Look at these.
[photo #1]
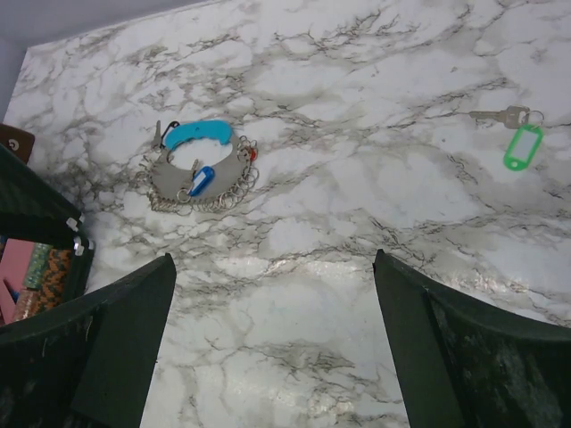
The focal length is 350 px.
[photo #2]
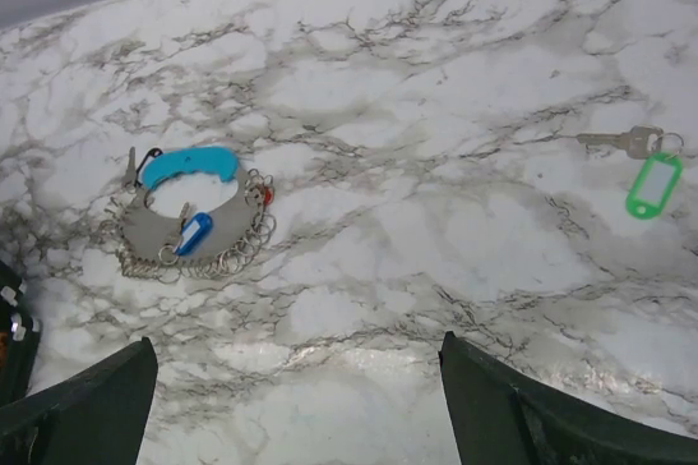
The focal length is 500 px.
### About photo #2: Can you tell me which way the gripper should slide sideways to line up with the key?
right

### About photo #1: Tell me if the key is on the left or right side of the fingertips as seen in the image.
right

